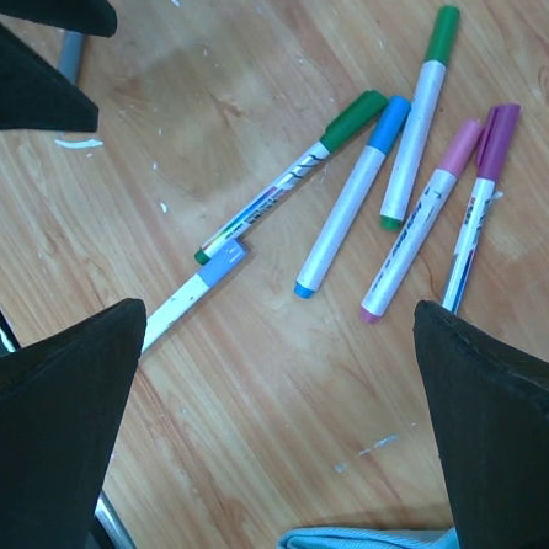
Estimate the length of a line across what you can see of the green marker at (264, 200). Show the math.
Real span ≈ 14.0 cm
Endpoints: (198, 263), (379, 94)
Span in pixels = √((379 − 198)² + (263 − 94)²) = 248 px
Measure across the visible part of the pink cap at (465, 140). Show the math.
Real span ≈ 3.1 cm
Endpoints: (448, 172), (477, 120)
Span in pixels = √((477 − 448)² + (172 − 120)²) = 60 px
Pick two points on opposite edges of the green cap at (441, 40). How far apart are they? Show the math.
Real span ≈ 2.9 cm
Endpoints: (436, 60), (452, 7)
Span in pixels = √((452 − 436)² + (60 − 7)²) = 55 px
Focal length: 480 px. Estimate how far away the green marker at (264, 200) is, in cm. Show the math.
Distance from the camera = focal length × real span ÷ span in pixels = 480 × 14.0 ÷ 248 = 27.1 cm
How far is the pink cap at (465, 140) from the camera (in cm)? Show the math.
Distance from the camera = focal length × real span ÷ span in pixels = 480 × 3.1 ÷ 60 = 24.8 cm
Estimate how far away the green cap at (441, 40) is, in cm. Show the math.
Distance from the camera = focal length × real span ÷ span in pixels = 480 × 2.9 ÷ 55 = 25.3 cm
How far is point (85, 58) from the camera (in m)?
0.30
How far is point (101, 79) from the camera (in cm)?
30.0
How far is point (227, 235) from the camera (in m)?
0.28
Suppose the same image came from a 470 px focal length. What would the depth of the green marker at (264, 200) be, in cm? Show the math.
Distance from the camera = focal length × real span ÷ span in pixels = 470 × 14.0 ÷ 248 = 26.5 cm
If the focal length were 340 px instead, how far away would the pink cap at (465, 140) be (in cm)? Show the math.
Distance from the camera = focal length × real span ÷ span in pixels = 340 × 3.1 ÷ 60 = 17.6 cm
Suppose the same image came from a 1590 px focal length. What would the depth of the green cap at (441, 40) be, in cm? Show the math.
Distance from the camera = focal length × real span ÷ span in pixels = 1590 × 2.9 ÷ 55 = 83.8 cm
